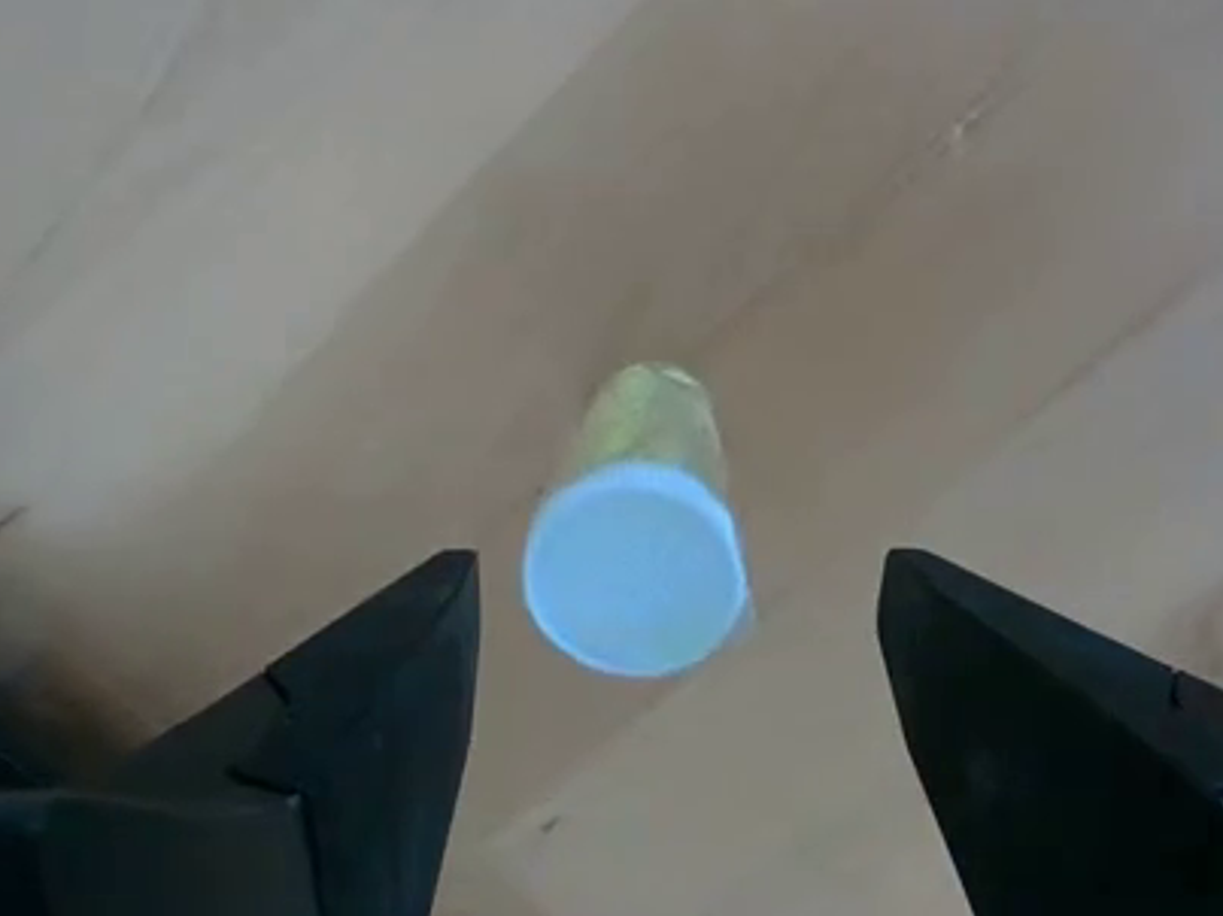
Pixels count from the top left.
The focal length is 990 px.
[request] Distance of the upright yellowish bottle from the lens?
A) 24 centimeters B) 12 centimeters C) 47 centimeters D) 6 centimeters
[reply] B) 12 centimeters
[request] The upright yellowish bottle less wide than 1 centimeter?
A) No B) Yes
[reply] A) No
